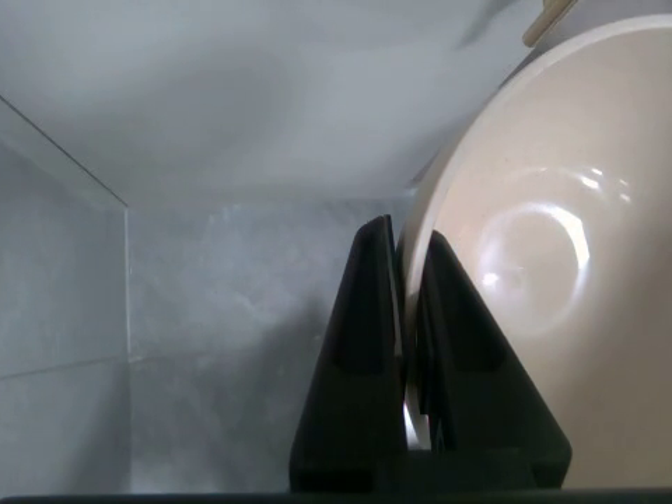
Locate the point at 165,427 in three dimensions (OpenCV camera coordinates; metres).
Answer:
(-0.265, 0.276, 0.730)

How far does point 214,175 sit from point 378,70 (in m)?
0.276

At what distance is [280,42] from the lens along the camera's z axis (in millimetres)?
322

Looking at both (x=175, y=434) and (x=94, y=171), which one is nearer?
(x=94, y=171)

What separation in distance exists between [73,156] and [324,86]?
0.266 meters

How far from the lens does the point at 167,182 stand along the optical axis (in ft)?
1.900

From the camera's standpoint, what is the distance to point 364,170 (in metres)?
0.607

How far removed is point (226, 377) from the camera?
755 millimetres

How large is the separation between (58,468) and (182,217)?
1.323 feet

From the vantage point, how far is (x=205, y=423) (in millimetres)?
740

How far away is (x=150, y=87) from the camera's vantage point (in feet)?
1.187

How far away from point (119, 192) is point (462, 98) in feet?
1.409

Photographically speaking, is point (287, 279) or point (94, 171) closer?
point (94, 171)

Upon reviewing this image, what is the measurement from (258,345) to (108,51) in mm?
540

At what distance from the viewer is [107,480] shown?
2.044 ft

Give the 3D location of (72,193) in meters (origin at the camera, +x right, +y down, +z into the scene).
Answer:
(-0.311, -0.068, 0.561)

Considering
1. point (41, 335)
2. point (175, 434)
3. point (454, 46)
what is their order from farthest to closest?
point (175, 434) → point (41, 335) → point (454, 46)

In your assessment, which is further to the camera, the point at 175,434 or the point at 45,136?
the point at 175,434

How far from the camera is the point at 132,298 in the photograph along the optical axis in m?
0.746

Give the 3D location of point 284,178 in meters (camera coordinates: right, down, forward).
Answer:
(-0.066, -0.096, 0.610)

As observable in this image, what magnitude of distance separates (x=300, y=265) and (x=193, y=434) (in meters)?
0.320

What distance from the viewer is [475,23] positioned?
318 mm

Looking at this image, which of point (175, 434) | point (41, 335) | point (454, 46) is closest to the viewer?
point (454, 46)
